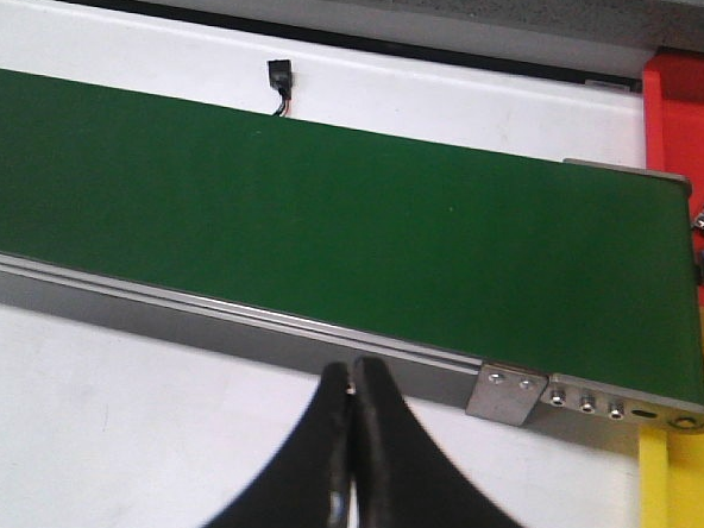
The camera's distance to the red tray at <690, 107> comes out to 49.6 cm.
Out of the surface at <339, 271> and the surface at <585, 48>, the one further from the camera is the surface at <585, 48>.
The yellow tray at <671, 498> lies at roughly 32.4 cm from the camera.
